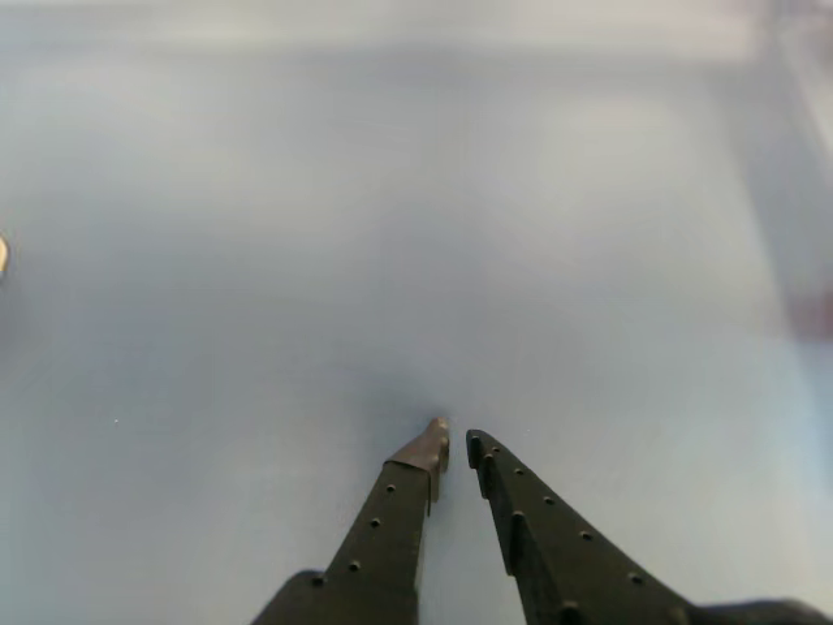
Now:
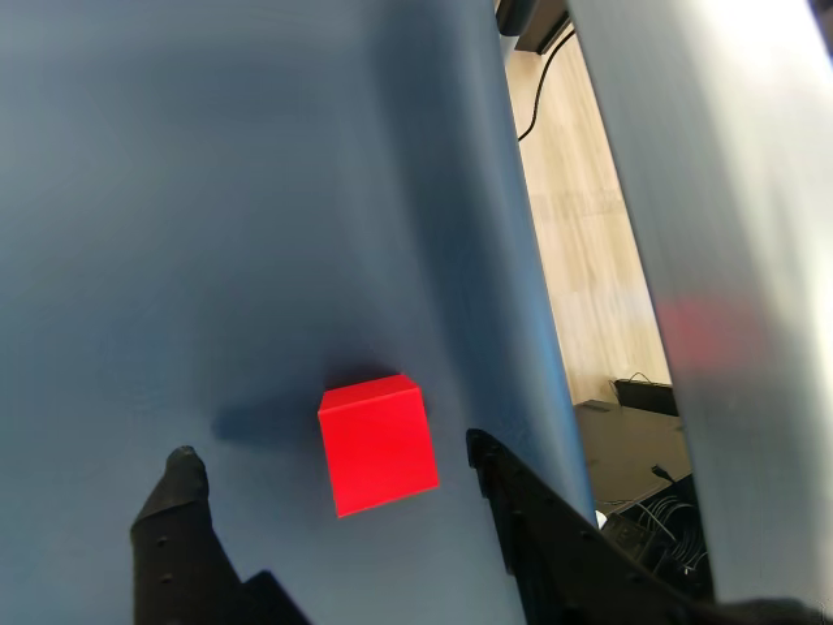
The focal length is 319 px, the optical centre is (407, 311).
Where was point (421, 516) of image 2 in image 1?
out of view
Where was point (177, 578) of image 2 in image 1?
on the gripper
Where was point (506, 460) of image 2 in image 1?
on the gripper
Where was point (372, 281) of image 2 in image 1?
out of view
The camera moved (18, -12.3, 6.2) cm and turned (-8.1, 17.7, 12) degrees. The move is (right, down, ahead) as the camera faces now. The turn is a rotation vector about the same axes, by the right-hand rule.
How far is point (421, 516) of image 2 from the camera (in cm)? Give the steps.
In image 1: out of view, so can't triangulate
Depth: about 14.1 cm
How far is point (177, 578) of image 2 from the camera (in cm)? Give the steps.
In image 1: it moves with the camera, so can't triangulate
Depth: about 6.5 cm
